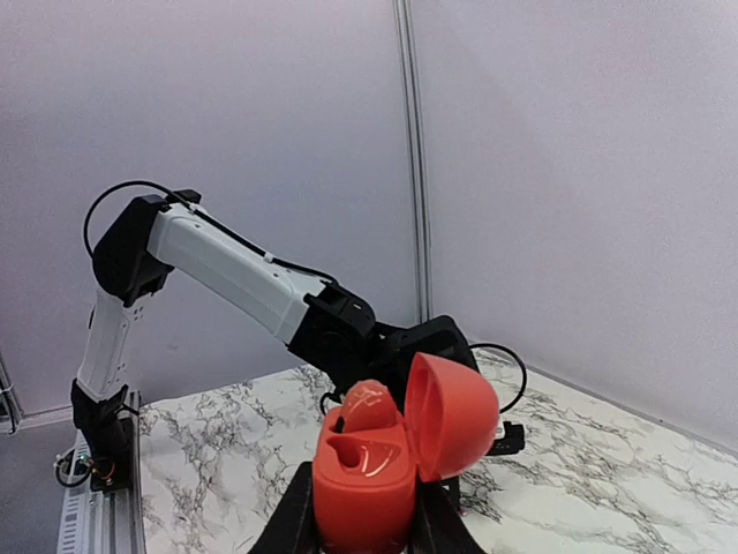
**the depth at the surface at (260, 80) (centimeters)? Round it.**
That's 75 cm.

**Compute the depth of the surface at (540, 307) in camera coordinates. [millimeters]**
I'd say 715 mm.

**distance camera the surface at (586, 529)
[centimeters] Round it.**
The surface at (586, 529) sits about 33 cm away.

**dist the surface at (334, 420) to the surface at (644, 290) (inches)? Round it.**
That's roughly 24 in.

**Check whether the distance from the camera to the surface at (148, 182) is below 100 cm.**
Yes

